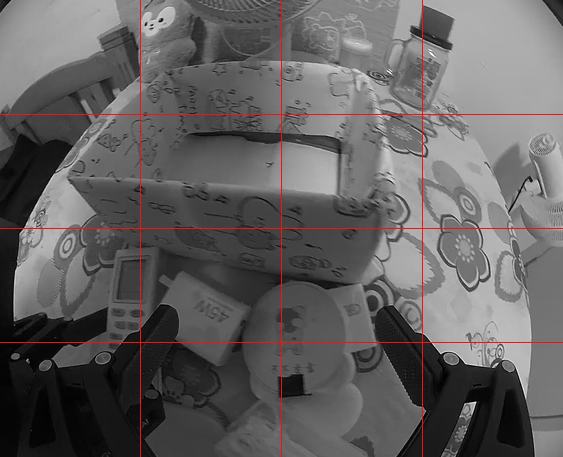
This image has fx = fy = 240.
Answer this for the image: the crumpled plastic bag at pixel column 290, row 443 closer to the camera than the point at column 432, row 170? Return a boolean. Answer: true
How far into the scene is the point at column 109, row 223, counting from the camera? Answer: 15.1 centimetres
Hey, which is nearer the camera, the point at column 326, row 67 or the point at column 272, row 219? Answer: the point at column 272, row 219
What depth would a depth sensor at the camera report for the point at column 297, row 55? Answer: 35.9 centimetres
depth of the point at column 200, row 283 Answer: 15.6 centimetres
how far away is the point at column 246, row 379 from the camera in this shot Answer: 14.3 centimetres
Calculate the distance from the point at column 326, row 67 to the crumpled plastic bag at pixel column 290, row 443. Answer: 28.1 centimetres
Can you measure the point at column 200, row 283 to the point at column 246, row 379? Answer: 7.7 centimetres
